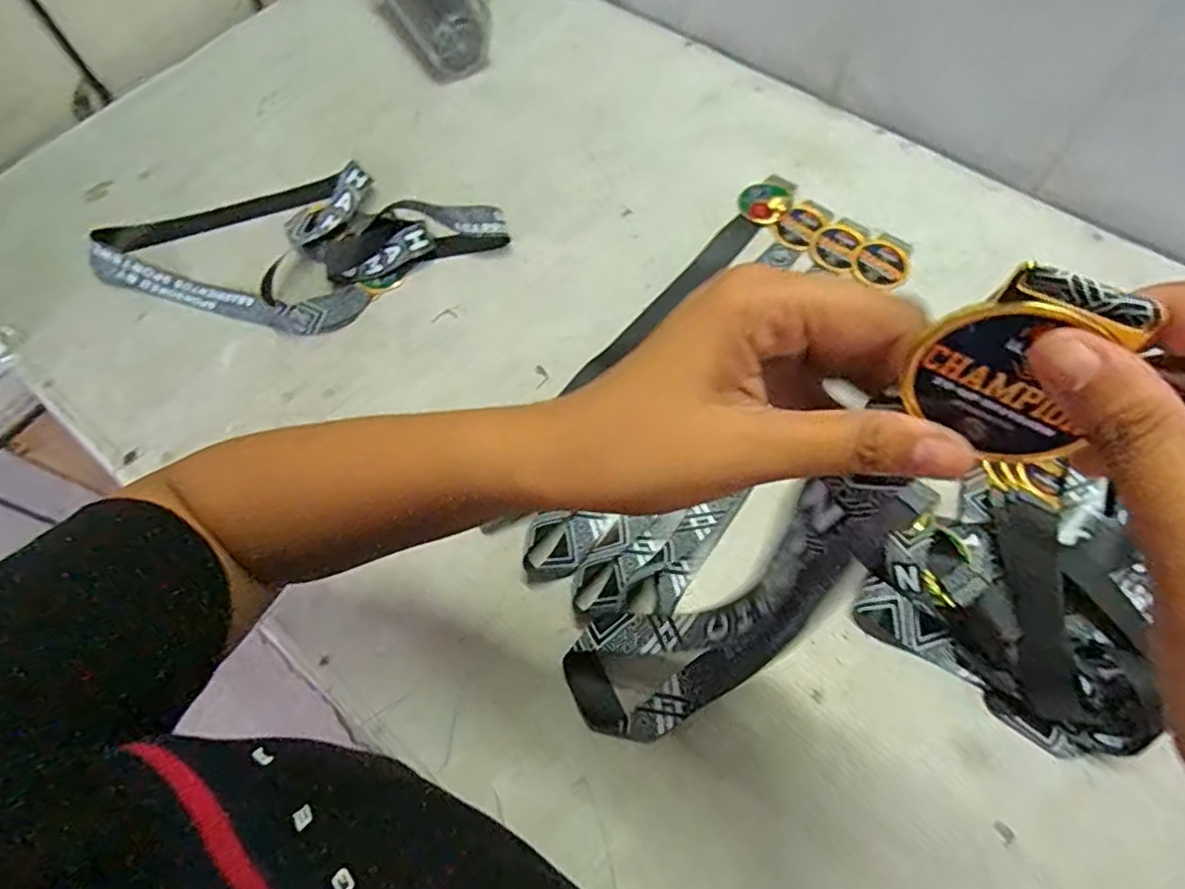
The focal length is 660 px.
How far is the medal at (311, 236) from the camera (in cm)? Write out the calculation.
Endpoints: (89, 260), (509, 234)
Real span: about 38.2 cm
Span in the image = sqrt((509 - 89)^2 + (260 - 234)^2) = 421 px
Distance from the camera = focal length * real span / span in the image = 660 * 38.2 / 421 = 59.9 cm
